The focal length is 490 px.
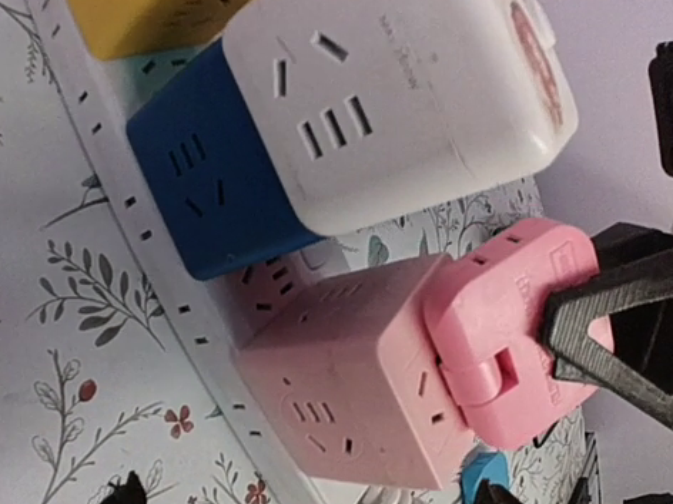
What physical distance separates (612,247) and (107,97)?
186 mm

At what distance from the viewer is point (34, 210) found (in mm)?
141

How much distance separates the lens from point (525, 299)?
130mm

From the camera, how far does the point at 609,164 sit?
24.51 inches

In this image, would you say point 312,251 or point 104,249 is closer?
point 104,249

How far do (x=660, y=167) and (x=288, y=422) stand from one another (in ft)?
2.145

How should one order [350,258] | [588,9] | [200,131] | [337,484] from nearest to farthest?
[200,131]
[337,484]
[350,258]
[588,9]

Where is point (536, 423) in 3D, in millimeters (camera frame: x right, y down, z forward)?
(65, 55, 141)

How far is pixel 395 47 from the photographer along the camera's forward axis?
0.091m

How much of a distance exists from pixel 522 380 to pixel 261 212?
3.56 inches

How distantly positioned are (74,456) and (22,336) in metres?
0.043

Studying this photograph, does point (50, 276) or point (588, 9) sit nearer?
point (50, 276)

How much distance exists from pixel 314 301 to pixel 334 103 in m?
0.087

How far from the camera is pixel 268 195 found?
0.405ft

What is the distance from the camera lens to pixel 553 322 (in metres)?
0.127

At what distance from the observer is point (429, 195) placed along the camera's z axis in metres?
0.103

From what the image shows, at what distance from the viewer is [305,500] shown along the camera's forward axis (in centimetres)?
18.3

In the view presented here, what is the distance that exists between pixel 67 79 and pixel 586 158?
0.680 metres

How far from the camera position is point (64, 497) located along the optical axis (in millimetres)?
125

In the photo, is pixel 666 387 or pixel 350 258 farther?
pixel 350 258

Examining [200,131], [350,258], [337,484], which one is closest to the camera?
[200,131]

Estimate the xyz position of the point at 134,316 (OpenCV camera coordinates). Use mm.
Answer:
(-72, 23, 163)

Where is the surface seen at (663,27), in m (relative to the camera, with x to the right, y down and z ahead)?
(0.472, -0.323, 0.540)
